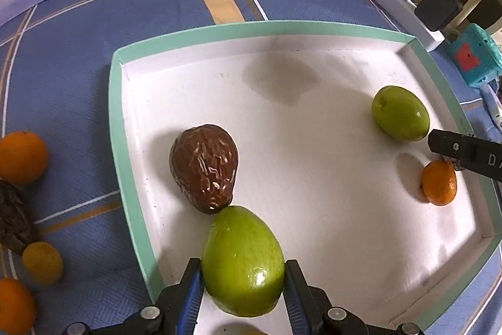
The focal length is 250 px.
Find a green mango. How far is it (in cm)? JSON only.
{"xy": [241, 253], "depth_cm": 9.5}
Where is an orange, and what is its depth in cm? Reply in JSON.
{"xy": [24, 153], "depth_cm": 10.2}
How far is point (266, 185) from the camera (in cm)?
14.3
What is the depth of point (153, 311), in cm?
7.3
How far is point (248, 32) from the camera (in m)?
0.146
